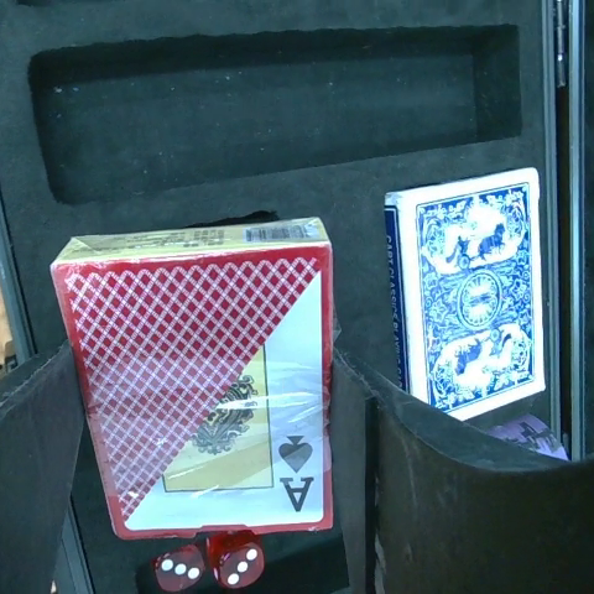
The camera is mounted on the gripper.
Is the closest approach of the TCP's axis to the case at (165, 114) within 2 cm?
no

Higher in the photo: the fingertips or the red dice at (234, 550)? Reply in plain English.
In the photo, the fingertips appear higher than the red dice at (234, 550).

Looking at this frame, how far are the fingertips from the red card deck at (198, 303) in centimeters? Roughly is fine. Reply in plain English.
Straight-line range from the fingertips to the red card deck at (198, 303): 3 cm.

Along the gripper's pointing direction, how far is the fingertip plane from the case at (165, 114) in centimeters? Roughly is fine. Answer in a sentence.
Ignoring sideways offset, the case at (165, 114) is ahead of the fingertips along the gripper's pointing direction by 7 cm.

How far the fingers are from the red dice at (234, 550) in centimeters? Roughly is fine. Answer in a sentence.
The separation between the fingertips and the red dice at (234, 550) measures 8 cm.

